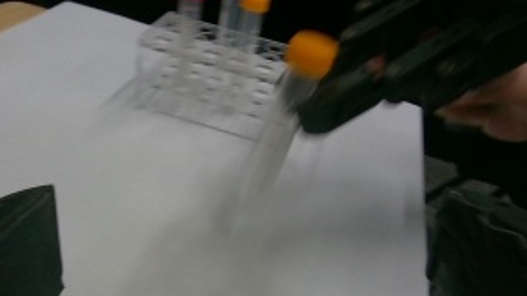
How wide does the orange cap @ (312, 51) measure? Looks like 2.1 centimeters.
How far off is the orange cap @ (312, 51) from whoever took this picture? It's 18.0 centimeters away.
